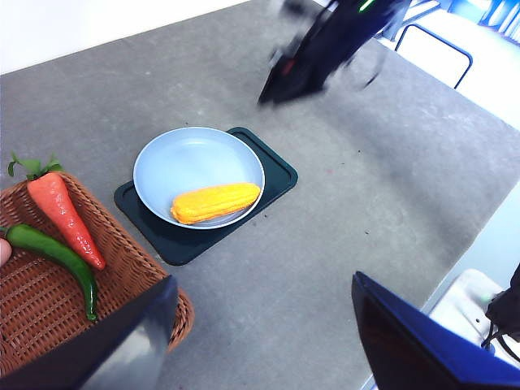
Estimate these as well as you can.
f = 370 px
Compute the depth of the plate at pixel x=188, y=162 in camera coordinates. (in cm) approximately 62.9 cm
Compare the corn at pixel x=215, y=202 with the basket at pixel x=24, y=301: which one is closer to the camera? the basket
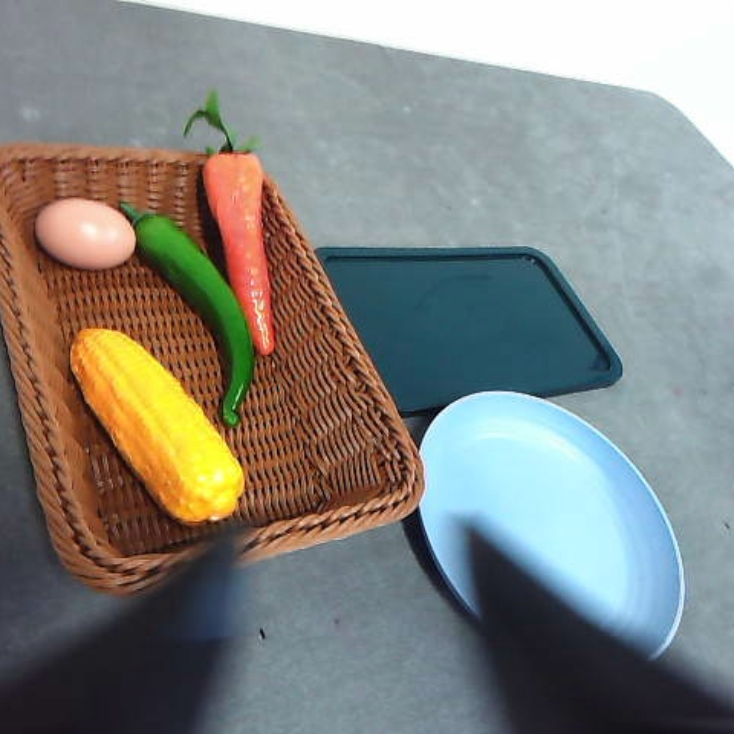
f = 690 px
Compute the depth of the green pepper at pixel x=202, y=294 in camera coordinates. (in cm) approximately 45.2 cm
Compare the black tray at pixel x=464, y=321 with the carrot at pixel x=242, y=245: which one is closer to the camera? the carrot
